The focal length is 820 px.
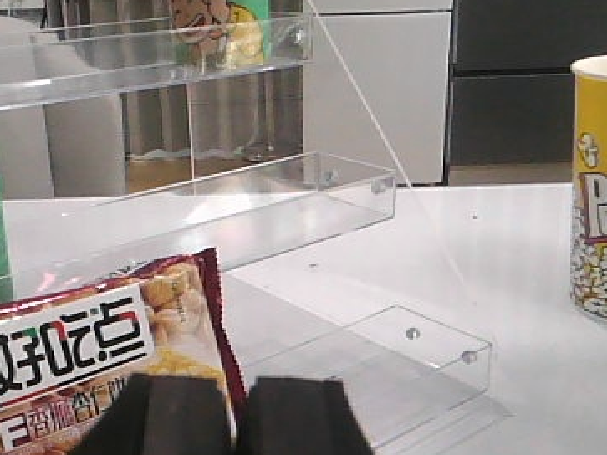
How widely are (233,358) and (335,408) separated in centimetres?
30.3

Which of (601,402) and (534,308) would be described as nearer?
(601,402)

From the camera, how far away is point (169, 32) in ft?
1.587

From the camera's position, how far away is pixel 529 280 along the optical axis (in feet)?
2.246

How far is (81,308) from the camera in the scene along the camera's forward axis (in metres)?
0.348

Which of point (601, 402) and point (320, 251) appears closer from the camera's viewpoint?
point (601, 402)

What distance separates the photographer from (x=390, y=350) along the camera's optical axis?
0.571 m

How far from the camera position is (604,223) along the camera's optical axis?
58.6cm

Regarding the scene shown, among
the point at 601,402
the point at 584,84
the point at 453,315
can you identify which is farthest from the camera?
the point at 453,315

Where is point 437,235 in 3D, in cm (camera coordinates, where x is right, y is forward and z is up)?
(12.6, 79.1, -0.7)

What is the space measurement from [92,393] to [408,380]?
24.4 centimetres

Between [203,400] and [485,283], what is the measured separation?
59.4 centimetres

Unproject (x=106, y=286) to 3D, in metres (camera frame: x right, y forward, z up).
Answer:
(-0.088, 0.359, -0.026)

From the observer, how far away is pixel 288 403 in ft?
0.343

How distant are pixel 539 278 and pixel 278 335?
23.2cm

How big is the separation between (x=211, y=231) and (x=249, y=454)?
35.9cm

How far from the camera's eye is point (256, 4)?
0.522 metres

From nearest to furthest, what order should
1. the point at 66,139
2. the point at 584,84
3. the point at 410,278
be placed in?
1. the point at 584,84
2. the point at 410,278
3. the point at 66,139

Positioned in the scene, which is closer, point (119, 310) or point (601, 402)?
point (119, 310)

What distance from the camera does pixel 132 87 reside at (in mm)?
475

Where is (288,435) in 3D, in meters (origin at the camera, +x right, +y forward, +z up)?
(-0.002, 0.097, -0.025)

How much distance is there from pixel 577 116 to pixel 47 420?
0.421 m

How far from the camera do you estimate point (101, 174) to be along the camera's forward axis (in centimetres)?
157.7
